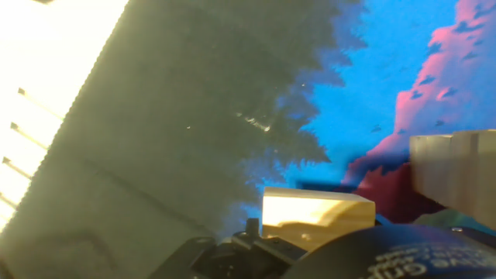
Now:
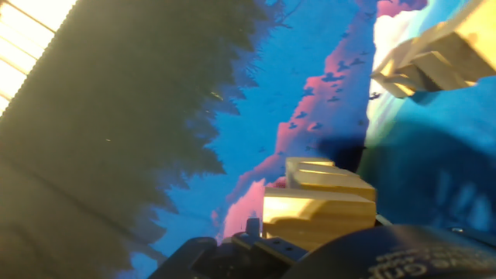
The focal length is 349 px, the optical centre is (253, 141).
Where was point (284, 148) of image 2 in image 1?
[407, 125]
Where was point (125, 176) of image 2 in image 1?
[207, 170]
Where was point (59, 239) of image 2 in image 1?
[135, 248]
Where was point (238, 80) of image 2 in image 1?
[340, 42]
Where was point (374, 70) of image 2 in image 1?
out of view
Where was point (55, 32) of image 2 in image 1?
[123, 7]
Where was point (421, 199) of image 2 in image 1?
out of view
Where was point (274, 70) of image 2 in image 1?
[388, 25]
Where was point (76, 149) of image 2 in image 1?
[151, 140]
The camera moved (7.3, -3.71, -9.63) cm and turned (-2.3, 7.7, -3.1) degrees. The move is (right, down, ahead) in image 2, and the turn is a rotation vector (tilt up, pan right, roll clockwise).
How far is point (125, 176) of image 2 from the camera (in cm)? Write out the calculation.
Same point in image 1: (207, 170)
Lens distortion: small
Without the rotation = (207, 170) rotated by (2.3, -7.7, 3.1) degrees = (157, 153)
Shift in x = 157 - 125 = 32 px
Pixels from centre = 157 - 253 = -96 px
Depth = (focal length * move right - pixels from centre * move ahead) / shift = (349 * 7.3 - (-96) * (-9.63)) / 32 = (2547.7 - 924.48) / 32 = 1623.22 / 32 = 50.7 cm
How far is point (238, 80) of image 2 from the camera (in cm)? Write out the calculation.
Same point in image 1: (340, 42)
Lens distortion: small
Without the rotation = (340, 42) rotated by (2.3, -7.7, 3.1) degrees = (298, 33)
Shift in x = 298 - 238 = 60 px
Pixels from centre = 298 - 253 = 45 px
Depth = (focal length * move right - pixels from centre * move ahead) / shift = (349 * 7.3 - 45 * (-9.63)) / 60 = (2547.7 - (-433.35)) / 60 = 2981.05 / 60 = 49.7 cm
